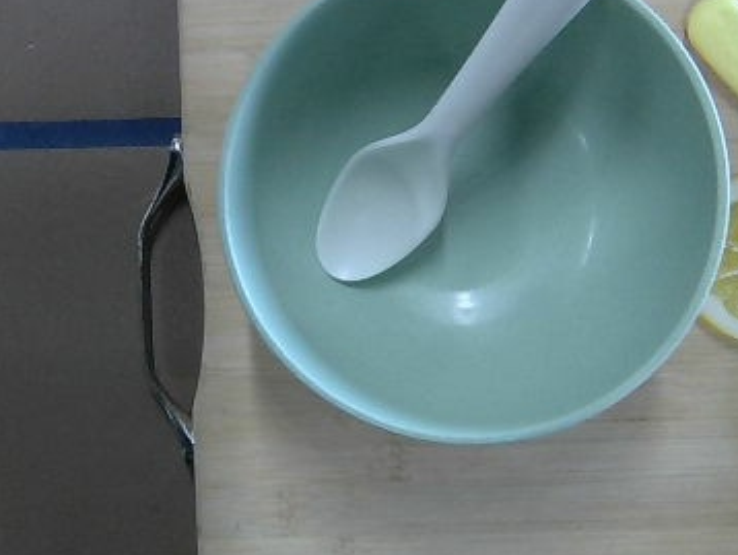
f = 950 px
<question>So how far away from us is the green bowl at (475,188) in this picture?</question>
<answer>Roughly 0.312m</answer>
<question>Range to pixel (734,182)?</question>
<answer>Roughly 0.333m</answer>
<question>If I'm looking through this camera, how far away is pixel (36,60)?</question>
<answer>Roughly 0.341m</answer>
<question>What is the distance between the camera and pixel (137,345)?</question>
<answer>Roughly 0.345m</answer>
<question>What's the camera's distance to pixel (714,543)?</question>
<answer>Roughly 0.337m</answer>
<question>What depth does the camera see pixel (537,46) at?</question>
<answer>Roughly 0.261m</answer>
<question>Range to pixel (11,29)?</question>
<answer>Roughly 0.340m</answer>
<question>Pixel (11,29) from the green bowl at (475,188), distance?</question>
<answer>Roughly 0.179m</answer>
